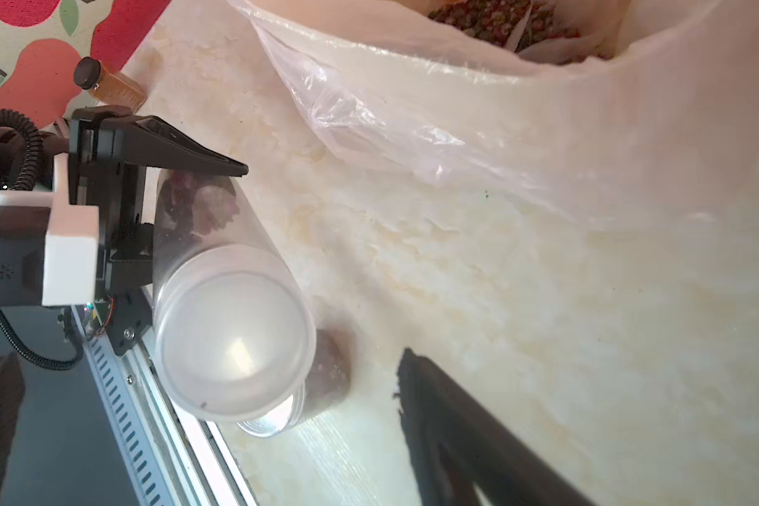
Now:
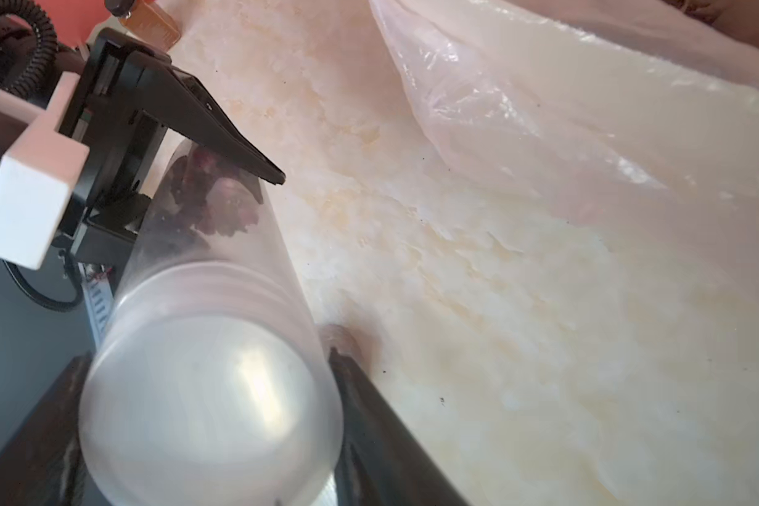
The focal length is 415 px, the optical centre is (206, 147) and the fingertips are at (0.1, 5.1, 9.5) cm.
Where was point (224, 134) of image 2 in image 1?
[192, 155]
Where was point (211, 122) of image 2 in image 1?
[178, 149]
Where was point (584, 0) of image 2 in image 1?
[380, 27]
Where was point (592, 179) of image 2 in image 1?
[426, 147]
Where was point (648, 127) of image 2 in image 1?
[443, 104]
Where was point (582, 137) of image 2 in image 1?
[414, 119]
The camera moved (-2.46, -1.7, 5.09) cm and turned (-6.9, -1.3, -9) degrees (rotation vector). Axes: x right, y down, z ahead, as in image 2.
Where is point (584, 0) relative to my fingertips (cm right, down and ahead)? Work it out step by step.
Same point in image 1: (380, 27)
Lens distortion: small
With the camera's turn undone = (380, 27) rotated by (6.9, 1.3, 9) degrees = (420, 1)
Disparity in x = 420 - 584 = -164 px
Pixels from centre = 420 - 206 = 214 px
Depth = (focal length × move right - pixels from centre × move ahead) / disparity = (415 × (-2.46) - 214 × 5.09) / (-164) = (-1020.9 - 1089.26) / (-164) = -2110.16 / (-164) = 12.9 cm
Right of the camera ≈ 11.8 cm
Down from the camera ≈ -4.3 cm
Offset = (right, down, depth) - fingertips = (11.8, -4.3, 12.9) - (0.1, 5.1, 9.5) = (11.7, -9.4, 3.4) cm
Between the fingers? no
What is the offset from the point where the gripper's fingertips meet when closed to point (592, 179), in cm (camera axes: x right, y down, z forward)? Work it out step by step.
Same point in image 1: (426, 147)
Lens distortion: small
With the camera's turn undone = (426, 147) rotated by (6.9, 1.3, 9) degrees = (440, 133)
Disparity in x = 440 - 592 = -152 px
Pixels from centre = 440 - 206 = 234 px
Depth = (focal length × move right - pixels from centre × move ahead) / disparity = (415 × (-2.46) - 234 × 5.09) / (-152) = (-1020.9 - 1191.06) / (-152) = -2211.96 / (-152) = 14.6 cm
Right of the camera = (x - centre x) × depth / focal length = (592 - 206) × 14.6 / 415 = 13.6 cm
Down from the camera = (y - centre y) × depth / focal length = (179 - 147) × 14.6 / 415 = 1.1 cm
Offset = (right, down, depth) - fingertips = (13.6, 1.1, 14.6) - (0.1, 5.1, 9.5) = (13.5, -4.0, 5.1) cm
Between the fingers? no
